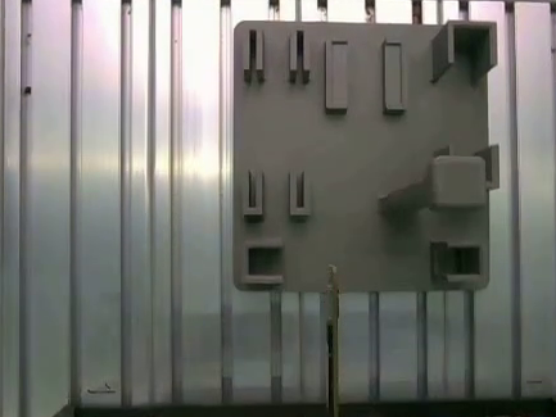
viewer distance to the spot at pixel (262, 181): 15.4 in
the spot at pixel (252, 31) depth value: 15.7 in
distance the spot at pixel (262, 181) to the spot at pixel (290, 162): 1.3 in
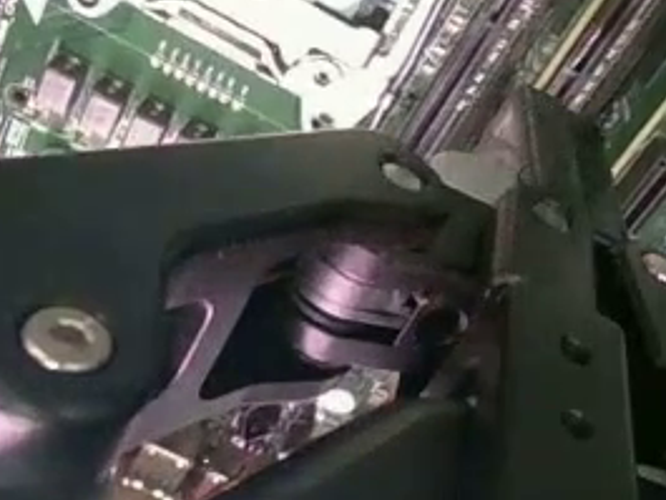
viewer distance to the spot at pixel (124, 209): 3.6 in
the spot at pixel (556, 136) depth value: 6.0 in
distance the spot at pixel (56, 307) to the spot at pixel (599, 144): 4.1 in
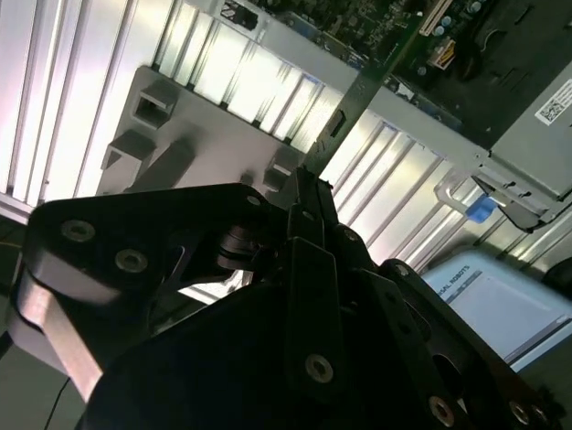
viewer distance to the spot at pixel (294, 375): 2.5 in
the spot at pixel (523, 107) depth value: 8.7 in
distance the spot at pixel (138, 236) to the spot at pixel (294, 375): 1.8 in
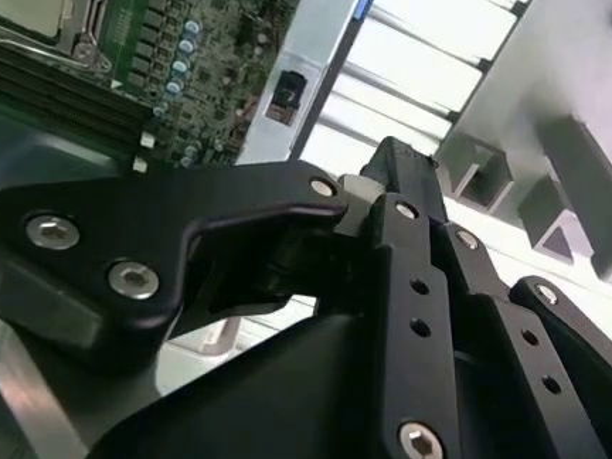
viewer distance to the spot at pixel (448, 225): 5.1 in
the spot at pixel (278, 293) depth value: 4.5 in
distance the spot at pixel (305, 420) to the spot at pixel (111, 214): 1.6 in
